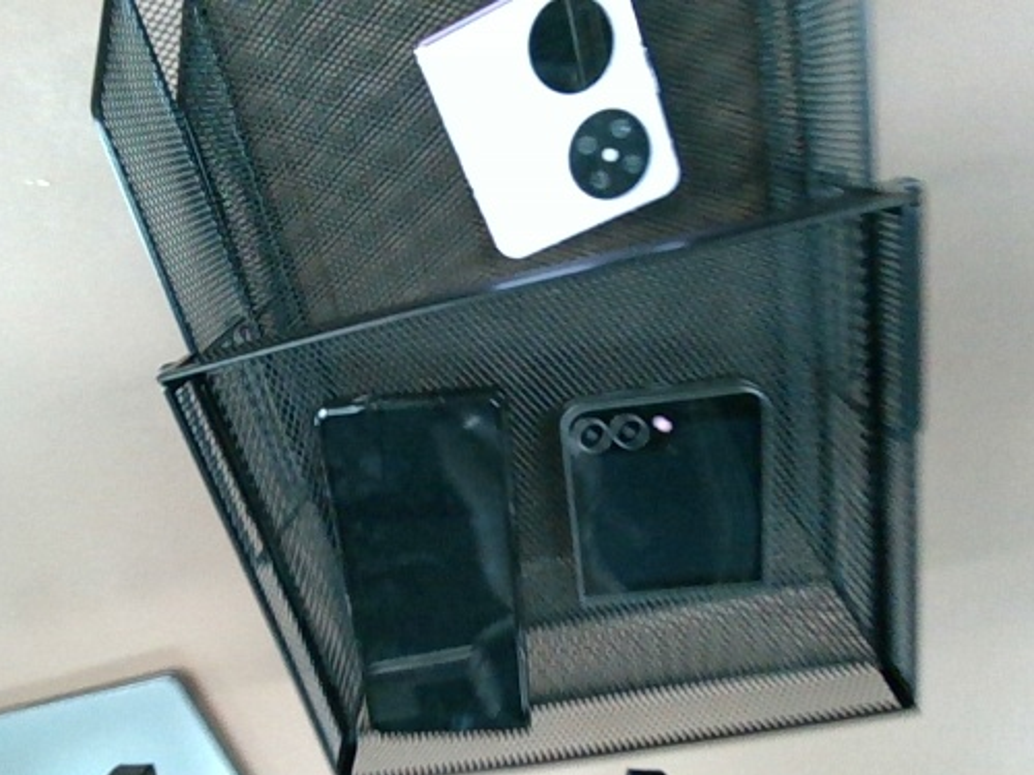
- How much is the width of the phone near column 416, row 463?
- It's about 69 mm across.
